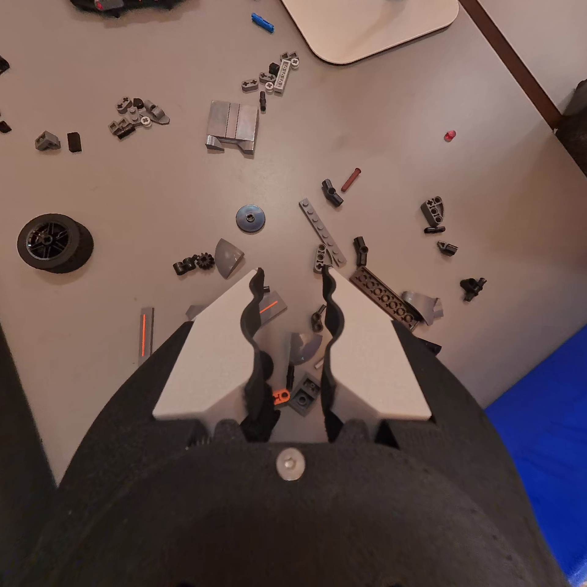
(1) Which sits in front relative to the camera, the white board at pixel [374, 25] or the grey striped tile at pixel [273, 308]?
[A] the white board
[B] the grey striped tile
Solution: B
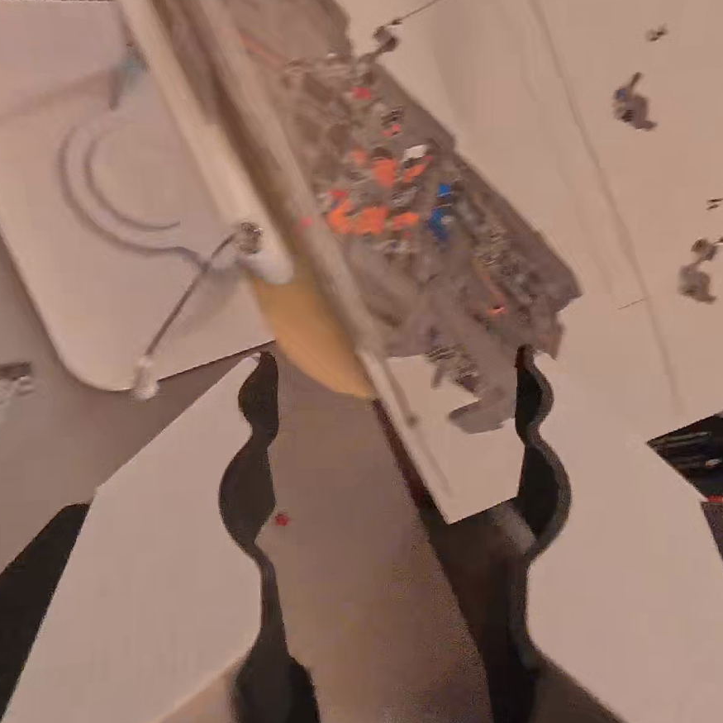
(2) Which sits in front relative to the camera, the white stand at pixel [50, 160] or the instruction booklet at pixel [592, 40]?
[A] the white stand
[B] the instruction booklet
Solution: B
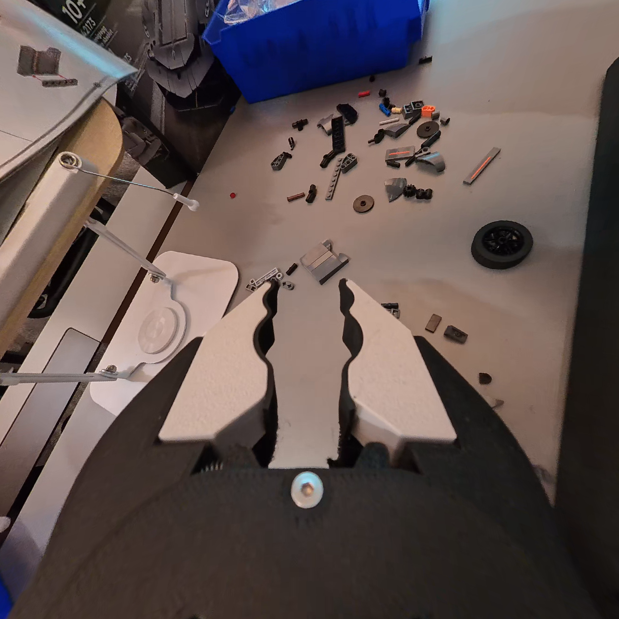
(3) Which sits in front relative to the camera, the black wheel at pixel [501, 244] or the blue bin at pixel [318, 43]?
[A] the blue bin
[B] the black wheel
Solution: B
